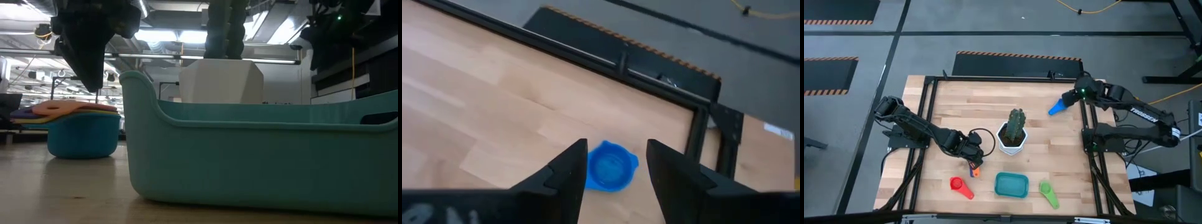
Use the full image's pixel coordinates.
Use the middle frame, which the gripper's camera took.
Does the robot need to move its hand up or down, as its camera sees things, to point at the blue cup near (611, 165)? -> Down
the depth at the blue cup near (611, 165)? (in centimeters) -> About 29.4 centimeters
